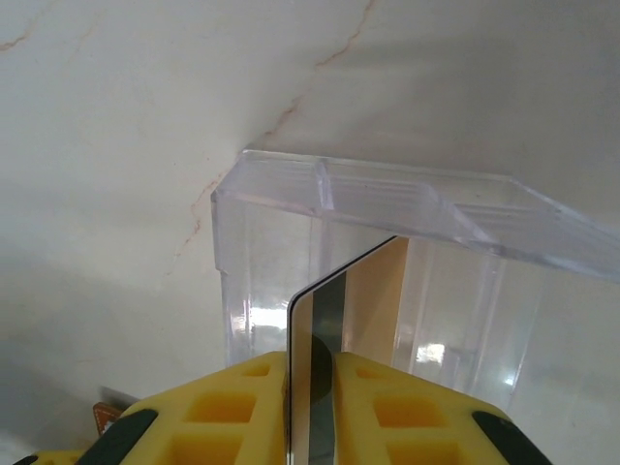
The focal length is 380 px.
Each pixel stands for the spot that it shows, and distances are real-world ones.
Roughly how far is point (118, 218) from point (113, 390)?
11.3 cm

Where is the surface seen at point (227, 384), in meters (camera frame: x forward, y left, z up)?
(0.072, 0.015, -0.029)

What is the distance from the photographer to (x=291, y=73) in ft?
0.416

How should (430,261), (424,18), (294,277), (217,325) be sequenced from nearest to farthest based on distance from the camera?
1. (424,18)
2. (430,261)
3. (294,277)
4. (217,325)

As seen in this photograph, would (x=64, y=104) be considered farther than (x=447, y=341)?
Yes

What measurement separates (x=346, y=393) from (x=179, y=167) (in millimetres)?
117

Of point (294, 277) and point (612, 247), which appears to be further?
point (294, 277)

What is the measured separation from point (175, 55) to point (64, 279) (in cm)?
13.7

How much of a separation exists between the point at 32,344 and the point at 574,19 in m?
0.303

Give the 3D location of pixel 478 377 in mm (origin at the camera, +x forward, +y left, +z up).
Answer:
(139, -62, -53)

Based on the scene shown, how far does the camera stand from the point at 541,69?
10.4cm

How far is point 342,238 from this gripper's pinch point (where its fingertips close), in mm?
57

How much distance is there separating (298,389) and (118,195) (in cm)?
13.3

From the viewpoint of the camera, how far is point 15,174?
0.616 ft

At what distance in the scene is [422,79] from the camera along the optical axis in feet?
0.375

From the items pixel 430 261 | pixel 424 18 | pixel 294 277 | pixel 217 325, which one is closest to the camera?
pixel 424 18

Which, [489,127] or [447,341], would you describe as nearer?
[489,127]

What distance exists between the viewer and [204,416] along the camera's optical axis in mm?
70

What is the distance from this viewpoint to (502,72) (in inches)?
4.20

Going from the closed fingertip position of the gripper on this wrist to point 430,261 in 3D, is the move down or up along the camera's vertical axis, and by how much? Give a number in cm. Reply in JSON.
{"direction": "up", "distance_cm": 2.4}

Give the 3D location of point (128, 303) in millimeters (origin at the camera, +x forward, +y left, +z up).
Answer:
(191, 91, -36)

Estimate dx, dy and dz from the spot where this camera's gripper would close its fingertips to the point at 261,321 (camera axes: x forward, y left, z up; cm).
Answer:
(7.2, 2.2, -0.5)

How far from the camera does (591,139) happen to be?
0.105m

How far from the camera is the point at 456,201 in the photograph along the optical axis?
0.122m

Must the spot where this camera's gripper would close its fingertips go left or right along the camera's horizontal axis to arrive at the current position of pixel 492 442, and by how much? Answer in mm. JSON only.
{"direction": "right", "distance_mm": 26}

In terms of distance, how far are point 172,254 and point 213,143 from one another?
5.6 centimetres

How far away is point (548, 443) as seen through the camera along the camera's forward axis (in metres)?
0.138
